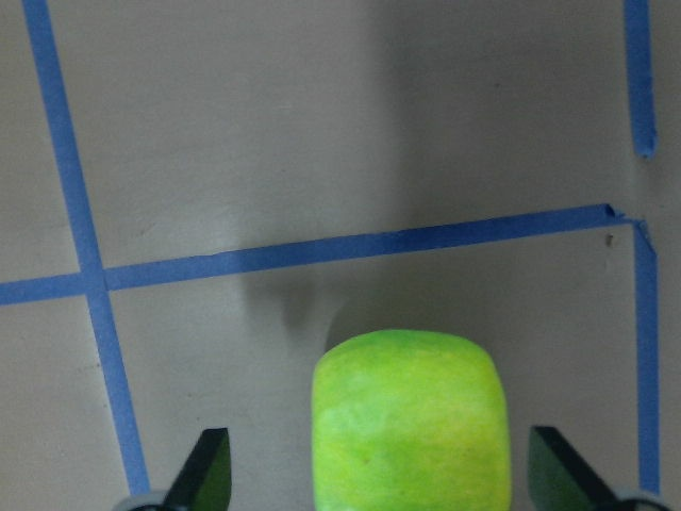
Q1. Estimate the distance from the fingertips to the green apple. Report lengths in centimetres.
A1. 1.3 centimetres

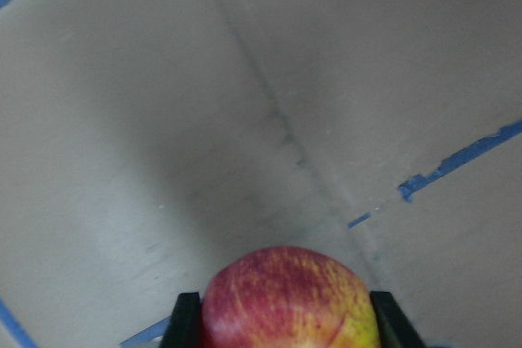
Q2. Estimate the distance from the fingertips to the red apple.
[1] 13.1 centimetres [2] 3.0 centimetres [3] 6.3 centimetres [4] 1.5 centimetres
A2. [2] 3.0 centimetres

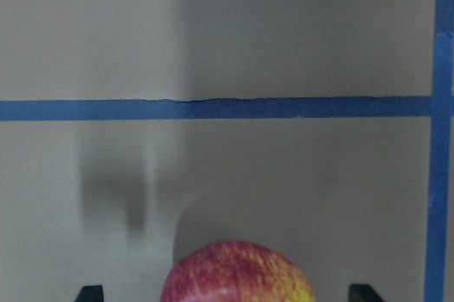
Q3. Estimate the distance from the fingertips to the red apple.
[1] 6.6 centimetres [2] 1.8 centimetres [3] 3.5 centimetres
A3. [2] 1.8 centimetres

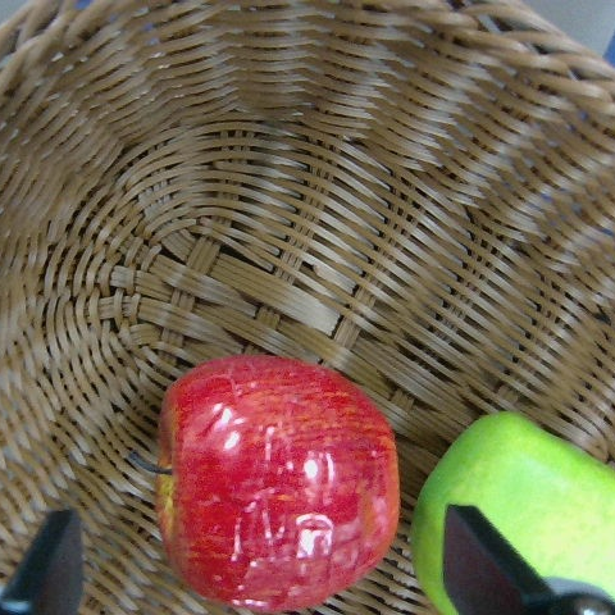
Q4. Estimate the distance from the fingertips to the red apple seen at [277, 502]. Report lengths in centimetres.
A4. 0.8 centimetres

